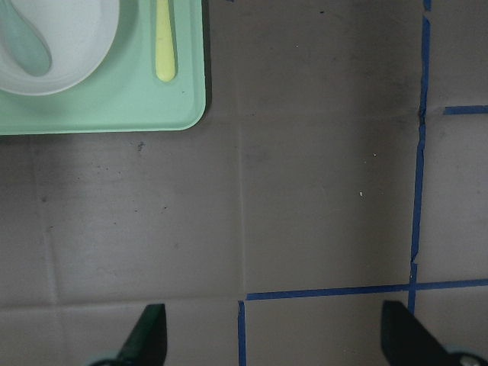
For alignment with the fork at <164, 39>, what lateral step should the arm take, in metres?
0.108 m left.
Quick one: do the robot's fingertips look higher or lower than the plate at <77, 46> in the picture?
Lower.
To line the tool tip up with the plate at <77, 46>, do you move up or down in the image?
Up.
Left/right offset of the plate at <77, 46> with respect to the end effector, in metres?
0.207 m left.
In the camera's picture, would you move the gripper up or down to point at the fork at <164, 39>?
Up.
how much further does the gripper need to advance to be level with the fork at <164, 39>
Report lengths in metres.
0.267 m.
